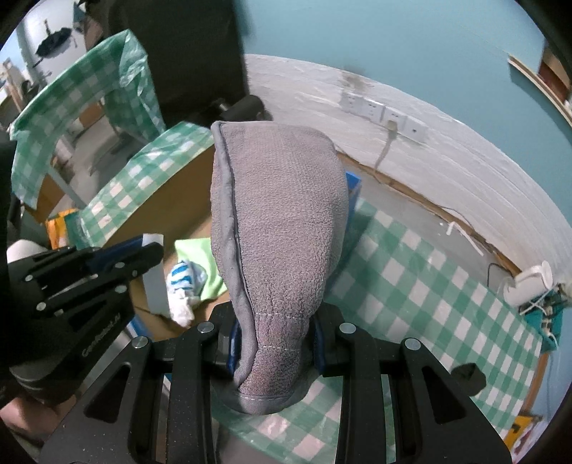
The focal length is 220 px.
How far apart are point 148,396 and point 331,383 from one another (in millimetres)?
261

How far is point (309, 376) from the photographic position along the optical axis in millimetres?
85

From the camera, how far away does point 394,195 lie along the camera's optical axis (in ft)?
2.707

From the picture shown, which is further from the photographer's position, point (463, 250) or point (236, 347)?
point (463, 250)

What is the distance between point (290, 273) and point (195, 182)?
0.292m

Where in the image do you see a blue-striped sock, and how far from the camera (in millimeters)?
(184,282), 270 millimeters

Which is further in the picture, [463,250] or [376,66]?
[463,250]

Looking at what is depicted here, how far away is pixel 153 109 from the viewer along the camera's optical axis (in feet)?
1.659

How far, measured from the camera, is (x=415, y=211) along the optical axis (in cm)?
77.9

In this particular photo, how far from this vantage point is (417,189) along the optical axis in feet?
2.541

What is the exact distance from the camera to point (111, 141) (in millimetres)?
1267

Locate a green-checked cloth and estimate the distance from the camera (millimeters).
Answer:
[411,286], 288 millimeters

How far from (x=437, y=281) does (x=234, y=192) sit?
13.49 inches

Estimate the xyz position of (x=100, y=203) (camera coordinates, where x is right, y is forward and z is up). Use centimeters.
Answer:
(-43.7, 42.0, 6.9)

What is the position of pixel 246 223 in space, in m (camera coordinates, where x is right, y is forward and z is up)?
(-0.014, 0.105, 0.004)

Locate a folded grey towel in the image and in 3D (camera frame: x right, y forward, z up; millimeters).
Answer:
(279,221), at (1, 103, 5)

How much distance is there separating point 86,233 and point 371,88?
0.946 m

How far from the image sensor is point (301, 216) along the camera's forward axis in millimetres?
105

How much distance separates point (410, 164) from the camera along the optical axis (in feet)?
2.341

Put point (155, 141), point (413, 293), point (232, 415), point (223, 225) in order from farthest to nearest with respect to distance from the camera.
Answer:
1. point (155, 141)
2. point (413, 293)
3. point (232, 415)
4. point (223, 225)
